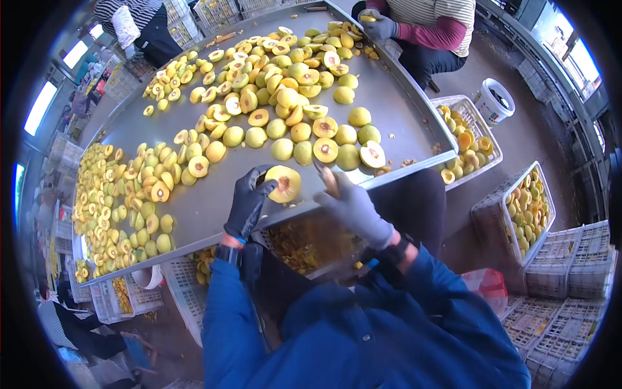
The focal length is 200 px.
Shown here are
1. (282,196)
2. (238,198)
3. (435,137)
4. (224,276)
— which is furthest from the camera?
(435,137)

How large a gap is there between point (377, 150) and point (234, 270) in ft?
1.37

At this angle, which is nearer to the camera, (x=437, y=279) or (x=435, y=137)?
(x=437, y=279)

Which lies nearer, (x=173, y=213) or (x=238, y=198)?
(x=238, y=198)

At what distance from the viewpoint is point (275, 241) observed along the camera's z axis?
708 mm

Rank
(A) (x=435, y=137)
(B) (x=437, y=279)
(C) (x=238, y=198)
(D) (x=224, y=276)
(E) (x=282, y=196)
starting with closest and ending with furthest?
(B) (x=437, y=279), (D) (x=224, y=276), (C) (x=238, y=198), (E) (x=282, y=196), (A) (x=435, y=137)

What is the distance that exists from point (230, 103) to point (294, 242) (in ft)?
1.71

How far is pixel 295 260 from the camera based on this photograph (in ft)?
2.27

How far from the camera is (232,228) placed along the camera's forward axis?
0.35 meters

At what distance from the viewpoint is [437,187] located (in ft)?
1.29

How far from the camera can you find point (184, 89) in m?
0.65

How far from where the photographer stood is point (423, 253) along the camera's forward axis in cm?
31.7

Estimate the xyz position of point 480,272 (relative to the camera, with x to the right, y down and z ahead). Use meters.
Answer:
(0.633, 0.281, 0.561)

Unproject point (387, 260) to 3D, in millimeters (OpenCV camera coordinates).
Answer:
(120, 106, 331)

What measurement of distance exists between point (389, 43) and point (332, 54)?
596 millimetres

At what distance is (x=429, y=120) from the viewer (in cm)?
50.8

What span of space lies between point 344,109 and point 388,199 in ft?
1.05

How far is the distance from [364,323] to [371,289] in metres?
0.15

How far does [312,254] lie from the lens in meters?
0.68

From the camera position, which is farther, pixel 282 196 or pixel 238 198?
pixel 282 196

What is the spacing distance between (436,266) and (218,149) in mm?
621

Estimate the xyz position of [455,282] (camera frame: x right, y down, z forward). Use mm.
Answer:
(240, 145, 273)

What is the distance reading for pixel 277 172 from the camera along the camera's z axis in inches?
15.85
